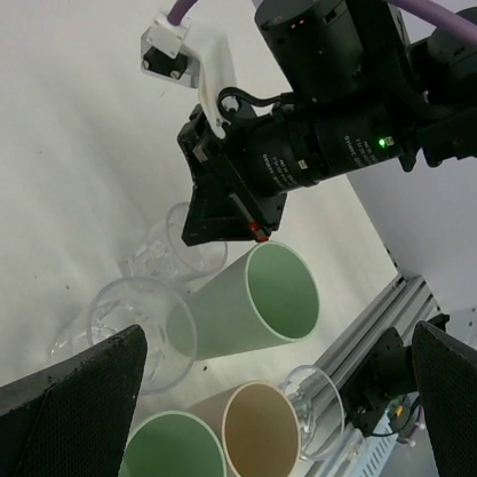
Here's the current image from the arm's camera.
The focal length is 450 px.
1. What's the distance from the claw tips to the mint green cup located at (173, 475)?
Approximately 22.1 centimetres
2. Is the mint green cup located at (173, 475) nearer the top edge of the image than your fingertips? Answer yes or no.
No
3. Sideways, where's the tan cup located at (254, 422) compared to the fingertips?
Left by 1.9 centimetres
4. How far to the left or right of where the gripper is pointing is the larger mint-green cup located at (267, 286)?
Left by 1.0 centimetres
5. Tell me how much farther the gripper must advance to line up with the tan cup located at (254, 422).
Approximately 6.2 centimetres
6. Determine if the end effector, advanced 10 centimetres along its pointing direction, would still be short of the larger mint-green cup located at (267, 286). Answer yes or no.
Yes
